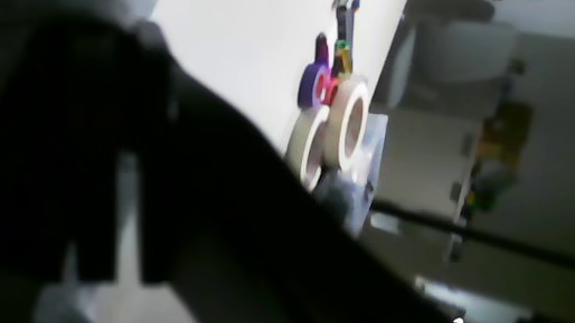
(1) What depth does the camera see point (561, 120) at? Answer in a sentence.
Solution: Along the camera's viewing axis, point (561, 120) is 4.305 metres out.
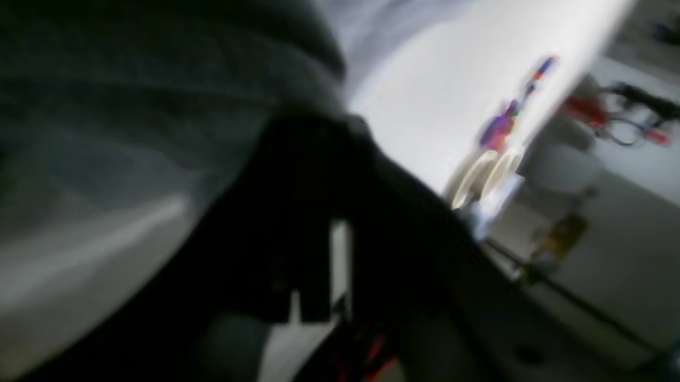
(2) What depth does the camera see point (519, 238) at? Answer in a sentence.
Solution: Along the camera's viewing axis, point (519, 238) is 4.331 metres out.
